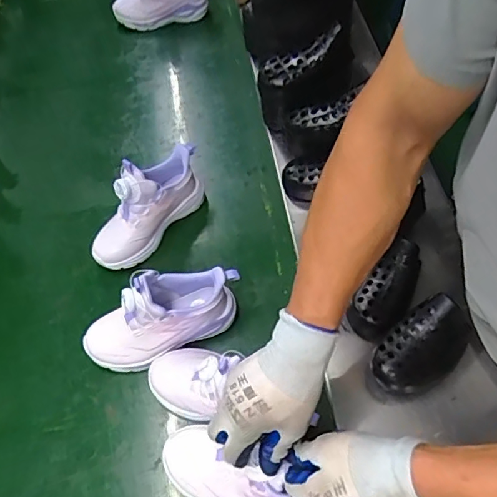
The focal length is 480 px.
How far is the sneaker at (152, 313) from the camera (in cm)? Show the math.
Edges: (83, 348), (238, 273)
Actual size across the line of sight ≈ 21.9 cm
Size in pixels = √((238 − 83)² + (348 − 273)²) = 172 px
Distance from the camera = focal length × actual size / size in pixels = 480 × 21.9 / 172 = 61.1 cm
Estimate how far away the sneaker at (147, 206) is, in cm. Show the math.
Edges: (194, 149), (91, 252)
Actual size across the line of sight ≈ 21.3 cm
Size in pixels = √((194 − 91)² + (252 − 149)²) = 146 px
Distance from the camera = focal length × actual size / size in pixels = 480 × 21.3 / 146 = 70.0 cm
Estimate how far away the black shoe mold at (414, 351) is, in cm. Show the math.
Edges: (381, 387), (462, 310)
Actual size across the line of sight ≈ 13.1 cm
Size in pixels = √((462 − 381)² + (387 − 310)²) = 112 px
Distance from the camera = focal length × actual size / size in pixels = 480 × 13.1 / 112 = 56.1 cm
